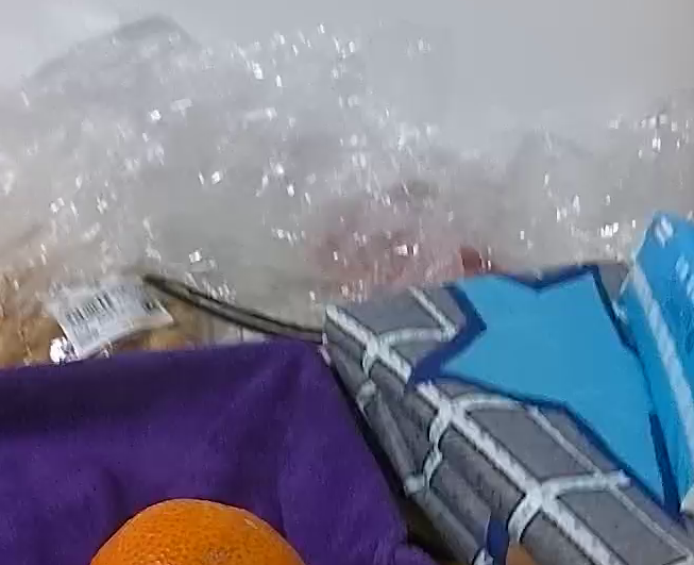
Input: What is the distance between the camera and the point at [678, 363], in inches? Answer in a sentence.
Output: That's 9.4 inches.
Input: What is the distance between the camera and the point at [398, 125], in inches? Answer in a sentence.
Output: That's 15.6 inches.
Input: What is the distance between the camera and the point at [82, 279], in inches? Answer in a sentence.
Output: That's 12.5 inches.
